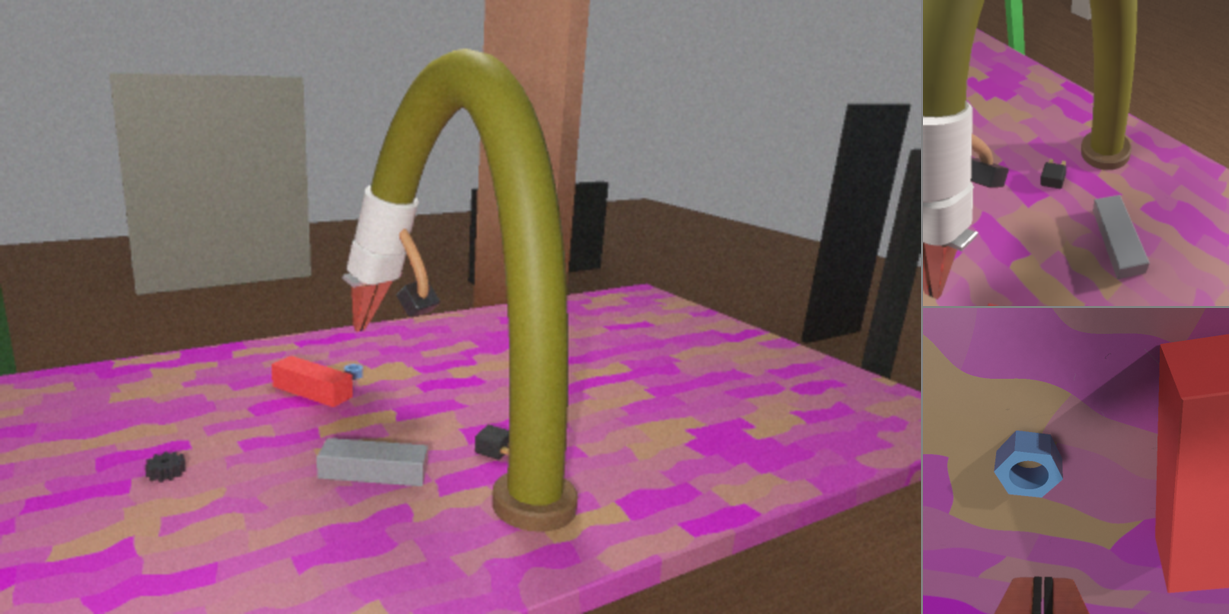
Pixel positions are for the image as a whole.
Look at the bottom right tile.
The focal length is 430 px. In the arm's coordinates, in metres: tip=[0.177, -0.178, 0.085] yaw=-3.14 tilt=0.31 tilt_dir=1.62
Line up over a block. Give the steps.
Block: pixel (1220, 455)
Going straight down, the gripper lands at: (1043, 413)
Gap right in the image ~ 0.060 m
Gap up in the image ~ 0.008 m, ignoring height (the point only appears below the landing spot because of the viewpoint)
Image right, in the arm's axes = (cos(yaw), sin(yaw)) = (cos(-3.14), sin(-3.14)) = (-1.000, -0.002)
Image up, in the arm's axes = (-sin(yaw), cos(yaw)) = (0.002, -1.000)
Move = gap right * image right + gap up * image up = 0.060 * (-1.000, -0.002) + 0.008 * (0.002, -1.000) = (-0.060, -0.008) m
Goal = tip + move = (0.177, -0.178) + (-0.060, -0.008) = (0.117, -0.186) m
Distance to move = sqrt((-0.060)**2 + (-0.008)**2) = 0.061 m
Already lined up (within 0.02 m)? 0.061 >= 0.02, so no
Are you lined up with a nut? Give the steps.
Nut: pixel (1029, 476)
Going straight down, the gripper lands at: (1043, 413)
Gap right in the image ~ -0.006 m
Gap up in the image ~ -0.032 m
Image right, in the arm's axes = (cos(yaw), sin(yaw)) = (cos(-3.14), sin(-3.14)) = (-1.000, -0.002)
Image up, in the arm's axes = (-sin(yaw), cos(yaw)) = (0.002, -1.000)
Move = gap right * image right + gap up * image up = -0.006 * (-1.000, -0.002) + (-0.032) * (0.002, -1.000) = (0.006, 0.032) m
Goal = tip + move = (0.177, -0.178) + (0.006, 0.032) = (0.183, -0.146) m
Distance to move = sqrt(0.006**2 + 0.032**2) = 0.033 m
Lined up (within 0.02 m)? 0.033 >= 0.02, so no
